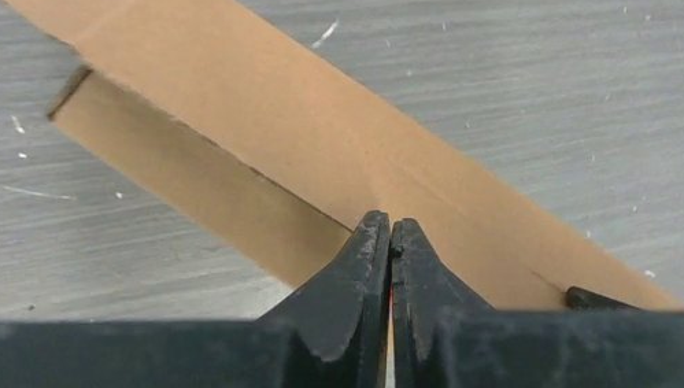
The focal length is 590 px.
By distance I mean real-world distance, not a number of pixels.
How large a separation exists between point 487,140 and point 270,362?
0.386 metres

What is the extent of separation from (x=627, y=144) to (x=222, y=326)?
453mm

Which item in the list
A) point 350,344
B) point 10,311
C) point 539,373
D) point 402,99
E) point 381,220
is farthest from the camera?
point 402,99

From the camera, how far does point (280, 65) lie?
0.186 metres

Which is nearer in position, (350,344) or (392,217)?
(350,344)

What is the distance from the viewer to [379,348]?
10.0cm

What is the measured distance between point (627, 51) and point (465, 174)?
0.311 metres

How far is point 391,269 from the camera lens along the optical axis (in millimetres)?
114

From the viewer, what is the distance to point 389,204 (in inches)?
7.09

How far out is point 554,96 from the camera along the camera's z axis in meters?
0.417

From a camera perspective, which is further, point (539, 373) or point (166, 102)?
point (166, 102)

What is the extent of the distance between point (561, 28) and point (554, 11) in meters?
0.013

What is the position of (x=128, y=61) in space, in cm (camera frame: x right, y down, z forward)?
(-5.9, -3.7, 17.0)

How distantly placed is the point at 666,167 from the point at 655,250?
0.064 m

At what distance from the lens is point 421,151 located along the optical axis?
0.190 m

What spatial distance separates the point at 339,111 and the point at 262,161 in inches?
1.19

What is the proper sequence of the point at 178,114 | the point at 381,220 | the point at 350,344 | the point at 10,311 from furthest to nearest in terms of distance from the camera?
the point at 10,311, the point at 178,114, the point at 381,220, the point at 350,344

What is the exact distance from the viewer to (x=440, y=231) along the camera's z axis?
7.30 inches

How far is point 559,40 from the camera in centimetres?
41.8

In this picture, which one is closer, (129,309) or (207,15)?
(207,15)

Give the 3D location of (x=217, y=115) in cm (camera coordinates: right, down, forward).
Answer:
(-3.5, -2.2, 17.1)

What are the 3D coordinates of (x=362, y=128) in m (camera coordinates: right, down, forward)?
(0.007, -0.021, 0.185)

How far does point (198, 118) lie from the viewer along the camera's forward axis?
0.555 feet
